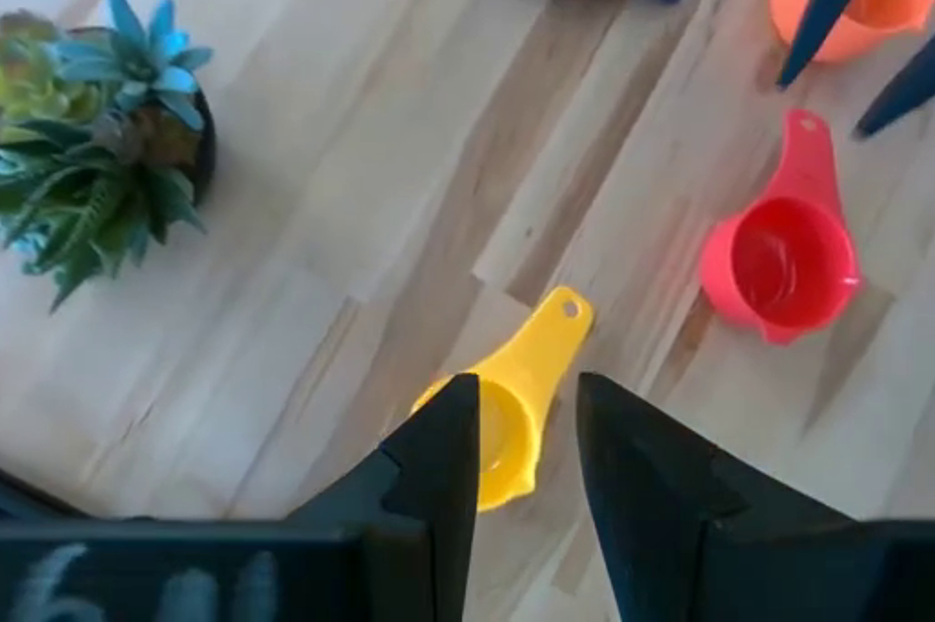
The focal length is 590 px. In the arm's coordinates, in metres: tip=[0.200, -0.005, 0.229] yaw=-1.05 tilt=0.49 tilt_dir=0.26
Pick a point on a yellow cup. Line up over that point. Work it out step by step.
Yellow cup: at (519, 373)
Going straight down, the gripper lands at: (444, 382)
Gap right in the picture ≈ 0.037 m
Gap up in the picture ≈ 0.005 m
Picture right, in the arm's axes = (cos(yaw), sin(yaw)) = (cos(-1.05), sin(-1.05)) = (0.498, -0.867)
Picture up, in the arm's axes = (-sin(yaw), cos(yaw)) = (0.867, 0.498)
Move = gap right * picture right + gap up * picture up = 0.037 * (0.498, -0.867) + 0.005 * (0.867, 0.498) = (0.023, -0.030) m
Target = tip + move = (0.200, -0.005) + (0.023, -0.030) = (0.223, -0.035) m
Length of the move = sqrt(0.023^2 + (-0.030)^2) = 0.038 m
Lined up before moving (within 0.02 m)? 0.038 >= 0.02, so no
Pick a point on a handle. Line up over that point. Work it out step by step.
Handle: at (806, 173)
Going straight down, the gripper lands at: (444, 382)
Gap right in the picture ≈ 0.212 m
Gap up in the picture ≈ 0.122 m
Picture right, in the arm's axes = (cos(yaw), sin(yaw)) = (cos(-1.05), sin(-1.05)) = (0.498, -0.867)
Picture up, in the arm's axes = (-sin(yaw), cos(yaw)) = (0.867, 0.498)
Move = gap right * picture right + gap up * picture up = 0.212 * (0.498, -0.867) + 0.122 * (0.867, 0.498) = (0.211, -0.123) m
Target = tip + move = (0.200, -0.005) + (0.211, -0.123) = (0.411, -0.128) m
Length of the move = sqrt(0.211^2 + (-0.123)^2) = 0.244 m
Lined up before moving (within 0.02 m)? 0.244 >= 0.02, so no
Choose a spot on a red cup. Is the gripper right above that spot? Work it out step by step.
Red cup: at (777, 268)
Going straight down, the gripper lands at: (444, 382)
Gap right in the picture ≈ 0.215 m
Gap up in the picture ≈ 0.071 m
Picture right, in the arm's axes = (cos(yaw), sin(yaw)) = (cos(-1.05), sin(-1.05)) = (0.498, -0.867)
Picture up, in the arm's axes = (-sin(yaw), cos(yaw)) = (0.867, 0.498)
Move = gap right * picture right + gap up * picture up = 0.215 * (0.498, -0.867) + 0.071 * (0.867, 0.498) = (0.169, -0.151) m
Target = tip + move = (0.200, -0.005) + (0.169, -0.151) = (0.369, -0.156) m
Length of the move = sqrt(0.169^2 + (-0.151)^2) = 0.227 m
Lined up (within 0.02 m)? 0.227 >= 0.02, so no
